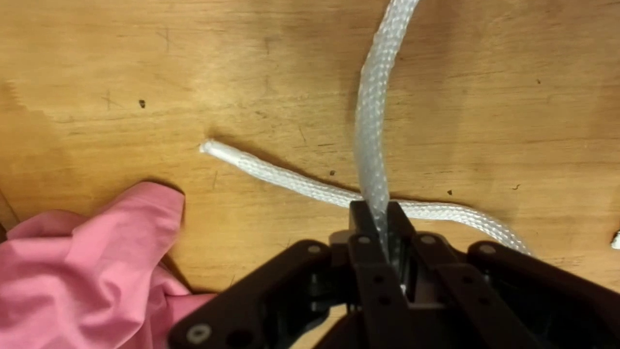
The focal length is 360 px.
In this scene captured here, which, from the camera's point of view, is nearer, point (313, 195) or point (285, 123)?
point (285, 123)

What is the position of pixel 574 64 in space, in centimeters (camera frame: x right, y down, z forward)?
(16.5, -7.0, 22.3)

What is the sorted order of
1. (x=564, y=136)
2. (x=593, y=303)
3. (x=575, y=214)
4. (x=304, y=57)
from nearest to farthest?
(x=593, y=303), (x=304, y=57), (x=564, y=136), (x=575, y=214)

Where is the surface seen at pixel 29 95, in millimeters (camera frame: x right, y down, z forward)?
(-194, -56, 245)

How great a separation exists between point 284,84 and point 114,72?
11.2 centimetres

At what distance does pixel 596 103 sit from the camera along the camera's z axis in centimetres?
23.6

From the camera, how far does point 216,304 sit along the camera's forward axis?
0.308 feet

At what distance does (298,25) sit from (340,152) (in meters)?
0.091

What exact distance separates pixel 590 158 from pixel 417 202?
0.124 metres

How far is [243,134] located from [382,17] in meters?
0.119

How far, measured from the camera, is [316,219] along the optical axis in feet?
0.958

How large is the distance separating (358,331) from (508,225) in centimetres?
25.1

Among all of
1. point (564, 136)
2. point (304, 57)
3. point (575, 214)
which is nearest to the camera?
point (304, 57)

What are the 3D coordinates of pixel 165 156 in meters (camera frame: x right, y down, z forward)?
(-0.109, -0.015, 0.266)

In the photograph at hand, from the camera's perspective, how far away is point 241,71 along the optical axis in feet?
0.761

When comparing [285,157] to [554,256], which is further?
[554,256]

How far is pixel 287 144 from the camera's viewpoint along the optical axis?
0.258 meters

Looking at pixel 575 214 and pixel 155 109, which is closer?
pixel 155 109

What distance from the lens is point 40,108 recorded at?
9.81 inches

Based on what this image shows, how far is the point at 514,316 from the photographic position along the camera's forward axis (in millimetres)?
82

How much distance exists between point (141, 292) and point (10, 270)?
93mm

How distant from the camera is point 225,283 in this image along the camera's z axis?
0.333m

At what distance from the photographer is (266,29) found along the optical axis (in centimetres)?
21.8
